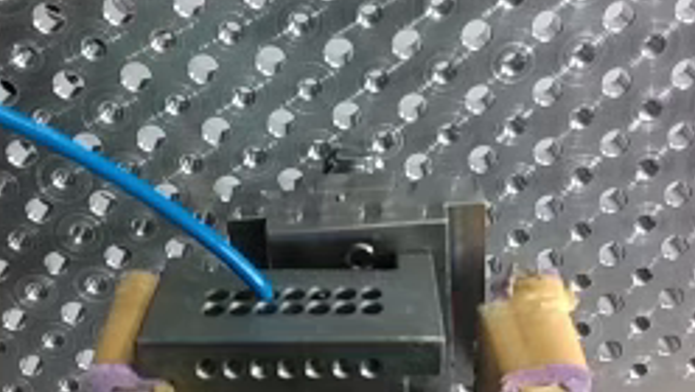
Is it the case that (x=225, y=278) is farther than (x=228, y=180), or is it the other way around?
(x=228, y=180)

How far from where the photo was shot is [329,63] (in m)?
0.261

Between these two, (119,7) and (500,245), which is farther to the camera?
(500,245)

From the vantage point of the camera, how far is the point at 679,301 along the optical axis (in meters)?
0.309

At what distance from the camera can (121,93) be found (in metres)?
0.263

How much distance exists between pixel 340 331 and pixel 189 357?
0.077 ft

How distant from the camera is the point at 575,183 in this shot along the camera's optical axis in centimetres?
28.6

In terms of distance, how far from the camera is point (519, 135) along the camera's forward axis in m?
0.275

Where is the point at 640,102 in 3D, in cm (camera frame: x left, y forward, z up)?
(-9.4, 27.2, 3.0)

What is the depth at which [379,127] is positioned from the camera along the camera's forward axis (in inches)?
10.68

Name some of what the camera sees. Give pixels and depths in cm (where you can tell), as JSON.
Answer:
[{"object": "thin blue cable", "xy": [15, 121]}, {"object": "shiny perforated worktop", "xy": [643, 32], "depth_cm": 26.1}]

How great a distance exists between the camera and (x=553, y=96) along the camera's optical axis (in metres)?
0.270

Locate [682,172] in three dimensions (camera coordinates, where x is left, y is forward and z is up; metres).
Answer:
(-0.112, 0.285, 0.008)

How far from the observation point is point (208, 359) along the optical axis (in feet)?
0.416

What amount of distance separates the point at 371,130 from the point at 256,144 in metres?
0.037

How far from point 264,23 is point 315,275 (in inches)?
5.28

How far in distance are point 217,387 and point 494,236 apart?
0.183 m

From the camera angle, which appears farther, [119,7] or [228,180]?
[228,180]
